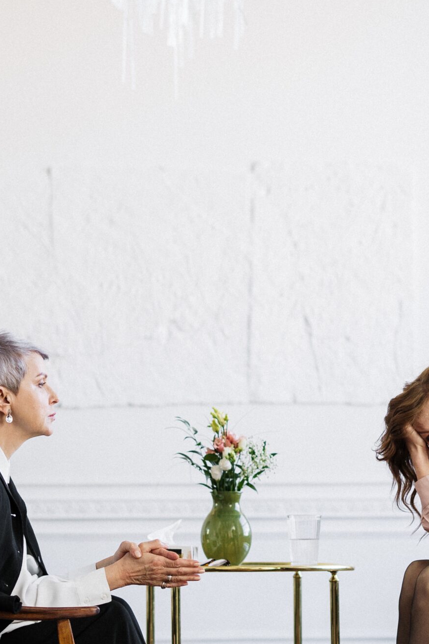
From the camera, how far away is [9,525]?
8.84ft

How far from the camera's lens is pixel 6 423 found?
289cm

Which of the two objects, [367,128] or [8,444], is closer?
[8,444]

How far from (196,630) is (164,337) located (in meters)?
1.51

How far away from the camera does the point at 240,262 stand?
594 centimetres

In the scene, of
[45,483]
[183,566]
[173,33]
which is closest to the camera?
[183,566]

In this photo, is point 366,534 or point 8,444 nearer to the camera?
point 8,444

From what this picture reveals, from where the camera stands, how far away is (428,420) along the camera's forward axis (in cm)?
289

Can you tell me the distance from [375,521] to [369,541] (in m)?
0.11

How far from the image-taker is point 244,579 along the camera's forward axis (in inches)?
225

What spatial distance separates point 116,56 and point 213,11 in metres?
0.57

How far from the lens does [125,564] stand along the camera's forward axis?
107 inches

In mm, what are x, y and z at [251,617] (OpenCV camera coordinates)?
(190, 1507, 5679)

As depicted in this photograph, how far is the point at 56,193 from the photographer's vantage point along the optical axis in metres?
5.92

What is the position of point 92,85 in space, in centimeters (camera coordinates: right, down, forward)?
(-63, -123, 601)

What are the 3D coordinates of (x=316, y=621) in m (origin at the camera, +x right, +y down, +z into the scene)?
(0.52, 1.53, 5.69)

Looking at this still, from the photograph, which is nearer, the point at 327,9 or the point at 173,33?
the point at 173,33

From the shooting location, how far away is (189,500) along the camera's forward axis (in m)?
5.73

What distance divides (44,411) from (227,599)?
304 cm

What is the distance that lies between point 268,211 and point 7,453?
3301mm

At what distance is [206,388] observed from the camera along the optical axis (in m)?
5.84

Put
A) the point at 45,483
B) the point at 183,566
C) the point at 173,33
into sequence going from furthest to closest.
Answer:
1. the point at 45,483
2. the point at 173,33
3. the point at 183,566

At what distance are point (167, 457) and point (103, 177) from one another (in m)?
1.49
